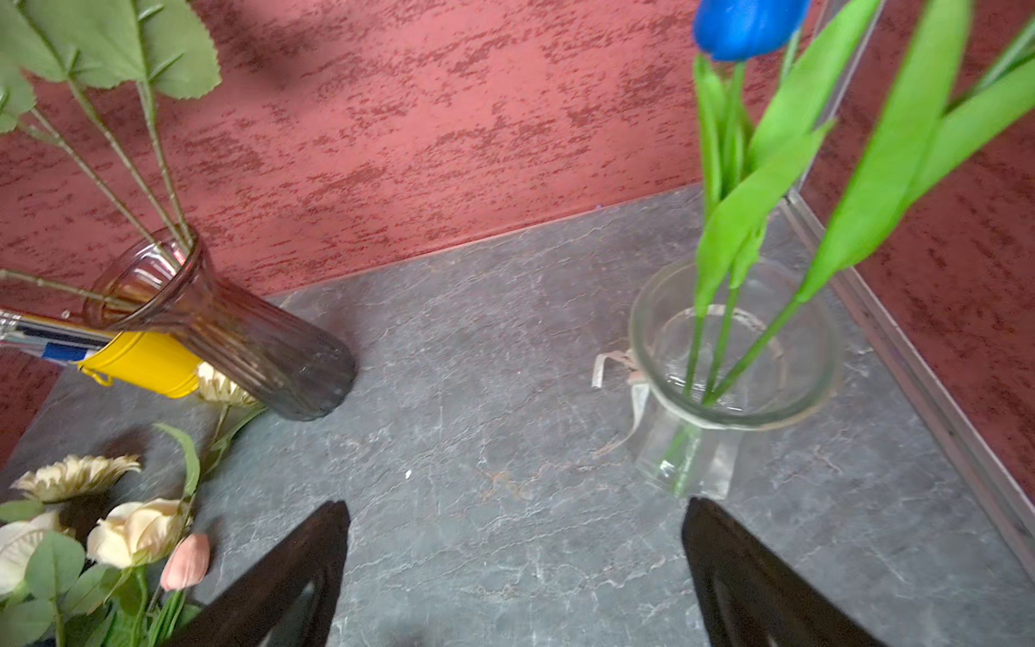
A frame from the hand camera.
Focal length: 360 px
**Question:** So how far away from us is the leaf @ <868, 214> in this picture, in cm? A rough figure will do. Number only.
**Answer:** 14

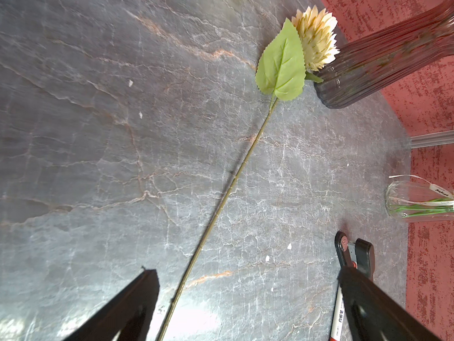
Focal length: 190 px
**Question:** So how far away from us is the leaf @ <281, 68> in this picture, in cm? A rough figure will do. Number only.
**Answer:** 27

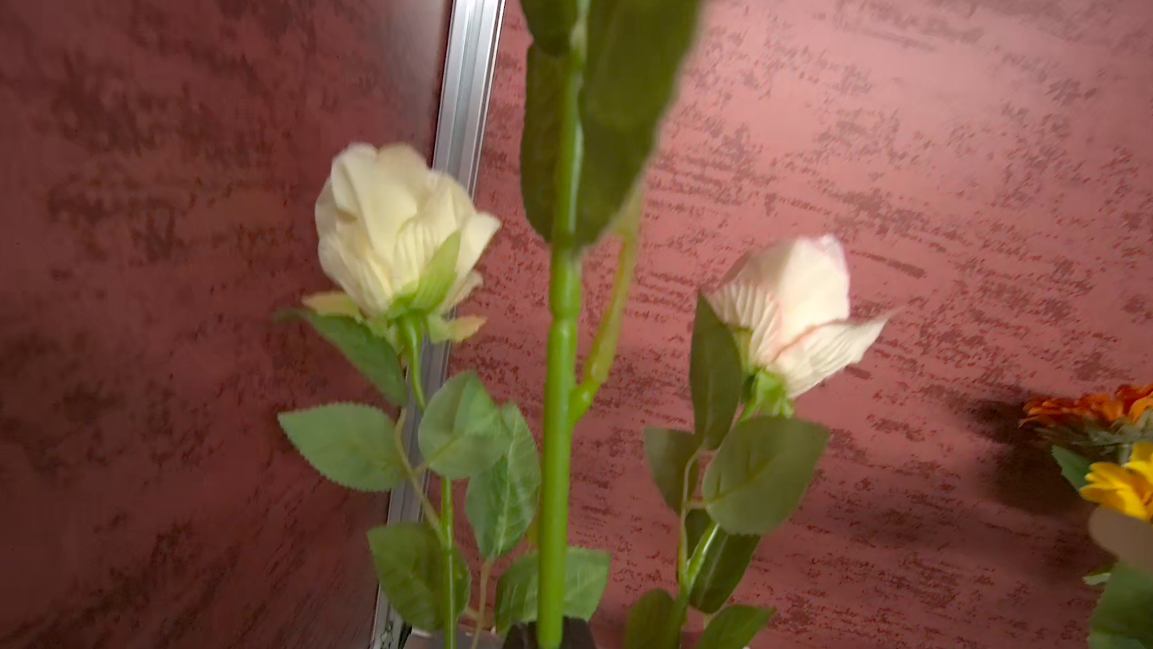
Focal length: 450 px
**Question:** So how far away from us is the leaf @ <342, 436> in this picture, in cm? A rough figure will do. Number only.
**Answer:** 18

